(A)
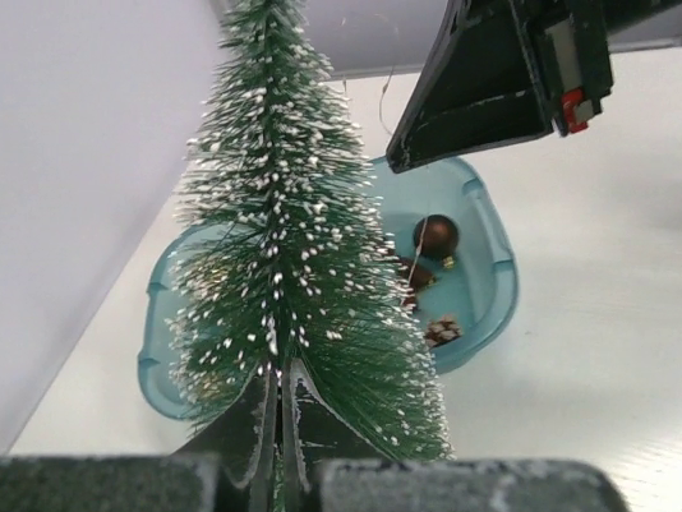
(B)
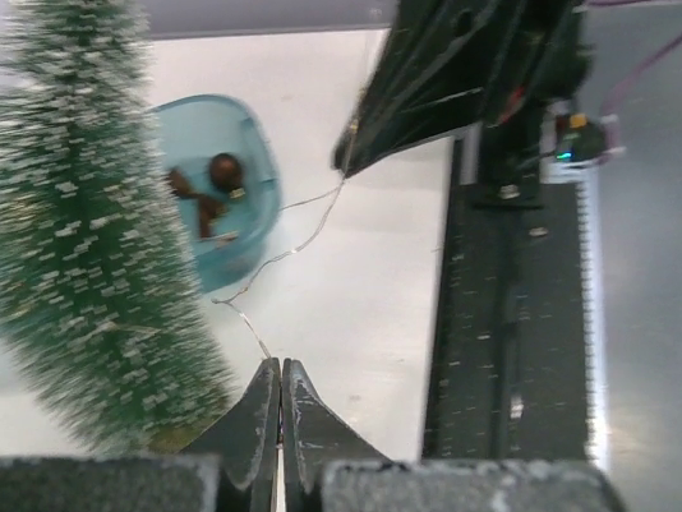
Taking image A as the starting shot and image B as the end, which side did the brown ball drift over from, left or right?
right
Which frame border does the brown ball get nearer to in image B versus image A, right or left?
left
